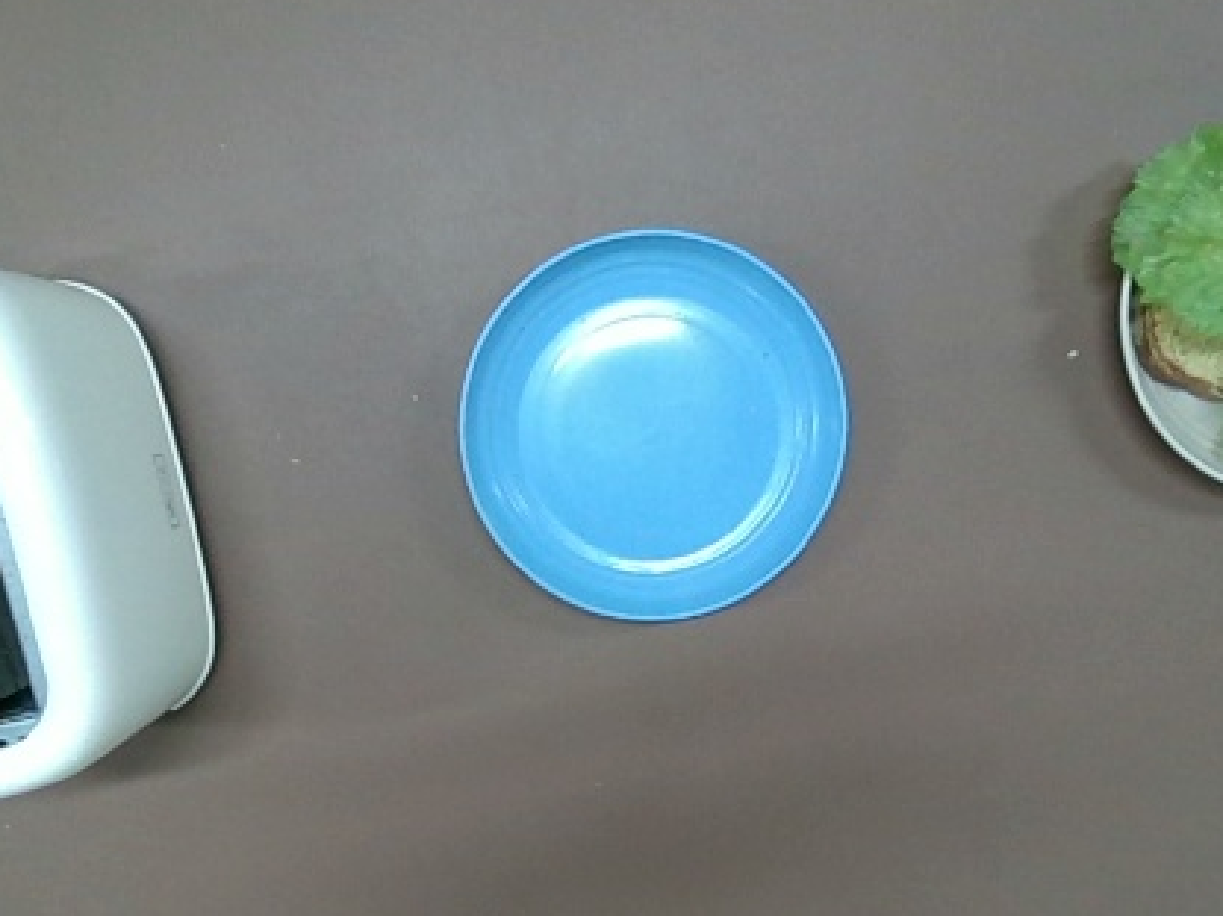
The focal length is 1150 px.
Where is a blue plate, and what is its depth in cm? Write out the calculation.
Pixel: (655, 419)
Edge pixels: (652, 231), (652, 619)
Size in the image = 619 - 231 = 388 px
True size: about 20.0 cm
Distance from the camera = focal length * true size / size in the image = 1150 * 20.0 / 388 = 59.3 cm
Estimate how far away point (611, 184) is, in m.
0.590
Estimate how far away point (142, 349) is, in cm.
58.2
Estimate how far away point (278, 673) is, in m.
0.627
